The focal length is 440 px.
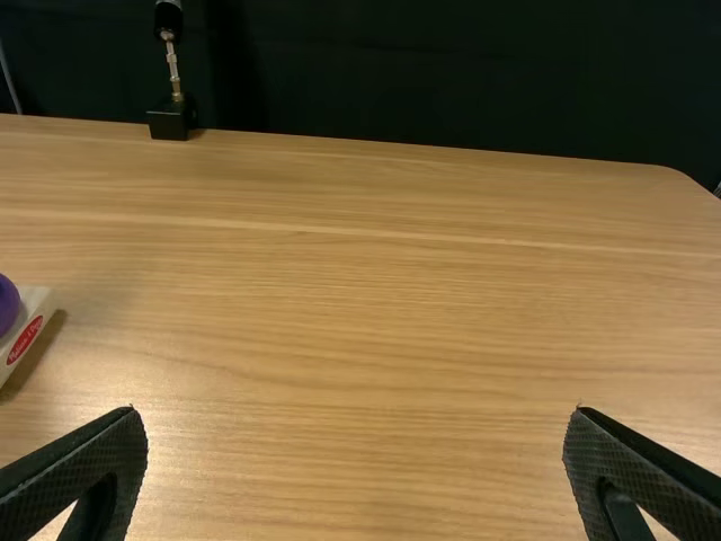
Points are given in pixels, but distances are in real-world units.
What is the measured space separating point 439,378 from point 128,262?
263 millimetres

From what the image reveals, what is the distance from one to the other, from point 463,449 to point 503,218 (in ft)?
0.93

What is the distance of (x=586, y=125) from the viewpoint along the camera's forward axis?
0.71 m

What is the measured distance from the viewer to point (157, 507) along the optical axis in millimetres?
210

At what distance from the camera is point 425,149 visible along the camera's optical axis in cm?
59.5

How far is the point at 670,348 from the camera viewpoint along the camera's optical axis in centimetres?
32.5

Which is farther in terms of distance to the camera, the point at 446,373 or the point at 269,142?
the point at 269,142

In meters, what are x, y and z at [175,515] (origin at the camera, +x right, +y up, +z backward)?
(-0.086, -0.117, -0.208)

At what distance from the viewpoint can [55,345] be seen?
0.930ft

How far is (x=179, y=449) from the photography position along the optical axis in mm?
235

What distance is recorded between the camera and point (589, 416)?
0.09 metres

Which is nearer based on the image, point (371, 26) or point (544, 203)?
point (544, 203)

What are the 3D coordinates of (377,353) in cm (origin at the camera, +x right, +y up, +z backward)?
(1.7, -5.5, -30.0)

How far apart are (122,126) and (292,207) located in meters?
0.31

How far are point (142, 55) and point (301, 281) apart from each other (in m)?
0.54

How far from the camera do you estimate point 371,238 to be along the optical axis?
1.349 ft

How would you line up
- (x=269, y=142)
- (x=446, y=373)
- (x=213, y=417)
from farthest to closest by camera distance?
(x=269, y=142) → (x=446, y=373) → (x=213, y=417)

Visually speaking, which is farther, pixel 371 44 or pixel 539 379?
pixel 371 44

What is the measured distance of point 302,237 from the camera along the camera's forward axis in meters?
0.40

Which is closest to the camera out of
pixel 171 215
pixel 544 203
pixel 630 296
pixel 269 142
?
pixel 630 296

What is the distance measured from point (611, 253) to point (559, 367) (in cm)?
18.5

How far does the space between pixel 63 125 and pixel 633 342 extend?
2.243ft

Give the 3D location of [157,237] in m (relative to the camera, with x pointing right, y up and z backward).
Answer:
(-0.174, 0.031, -0.386)
